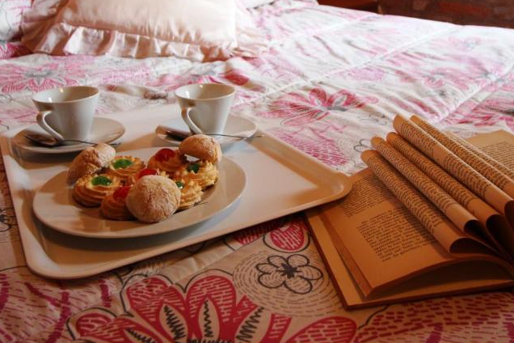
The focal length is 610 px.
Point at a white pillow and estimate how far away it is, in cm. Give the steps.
Location: (136, 13)
Endpoints: (34, 6), (254, 35)
Span in pixels = √((254 − 34)² + (35 − 6)²) = 222 px
Real span ≈ 43.7 cm
Depth = focal length × real span / span in pixels = 610 × 43.7 / 222 = 120.1 cm
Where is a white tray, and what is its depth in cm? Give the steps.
Location: (257, 202)
Endpoints: (16, 217), (344, 175)
Span in pixels = √((344 − 16)² + (217 − 175)²) = 331 px
Real span ≈ 30.6 cm
Depth = focal length × real span / span in pixels = 610 × 30.6 / 331 = 56.4 cm
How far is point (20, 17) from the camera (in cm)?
119.5
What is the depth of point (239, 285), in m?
0.468
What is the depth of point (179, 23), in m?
1.196
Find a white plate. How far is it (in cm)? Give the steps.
Location: (99, 226)
Endpoints: (36, 216), (240, 195)
Span in pixels = √((240 − 36)² + (216 − 195)²) = 205 px
Real span ≈ 16.7 cm
Depth = focal length × real span / span in pixels = 610 × 16.7 / 205 = 49.7 cm
